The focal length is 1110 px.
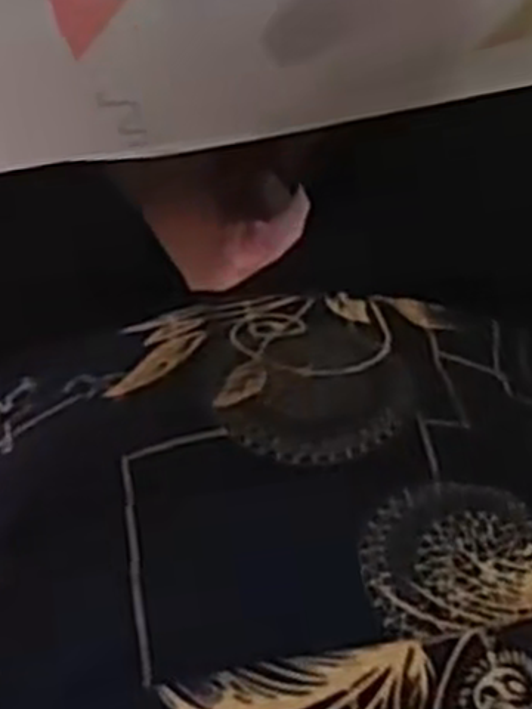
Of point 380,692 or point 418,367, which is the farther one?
point 418,367

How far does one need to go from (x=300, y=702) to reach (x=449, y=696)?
34 millimetres

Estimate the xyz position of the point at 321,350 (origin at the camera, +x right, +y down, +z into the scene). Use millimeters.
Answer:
(17, -2, 354)

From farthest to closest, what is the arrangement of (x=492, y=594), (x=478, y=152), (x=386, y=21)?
(x=478, y=152), (x=386, y=21), (x=492, y=594)

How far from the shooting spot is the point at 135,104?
376mm

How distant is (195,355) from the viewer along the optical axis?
1.159 ft

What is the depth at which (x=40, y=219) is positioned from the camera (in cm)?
53.1

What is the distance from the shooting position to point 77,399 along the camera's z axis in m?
0.354

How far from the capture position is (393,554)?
0.959 ft

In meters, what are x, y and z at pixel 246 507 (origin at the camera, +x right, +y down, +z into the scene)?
(-0.006, 0.041, 0.318)

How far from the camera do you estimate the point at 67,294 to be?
0.541 metres

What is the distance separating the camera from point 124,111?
37.6cm

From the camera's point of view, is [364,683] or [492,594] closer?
[364,683]

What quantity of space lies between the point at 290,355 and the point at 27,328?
0.225 meters

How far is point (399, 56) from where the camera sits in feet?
1.349

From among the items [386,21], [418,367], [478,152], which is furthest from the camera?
[478,152]

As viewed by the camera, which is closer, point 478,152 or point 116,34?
point 116,34

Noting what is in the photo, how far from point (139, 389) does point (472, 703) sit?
0.436 feet

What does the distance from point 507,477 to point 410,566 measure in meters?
0.059

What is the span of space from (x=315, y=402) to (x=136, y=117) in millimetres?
121

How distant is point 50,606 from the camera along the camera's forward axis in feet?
0.981

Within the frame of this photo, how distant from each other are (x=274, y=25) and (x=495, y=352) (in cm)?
13.5

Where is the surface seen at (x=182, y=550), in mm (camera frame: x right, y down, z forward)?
(-23, 52, 313)
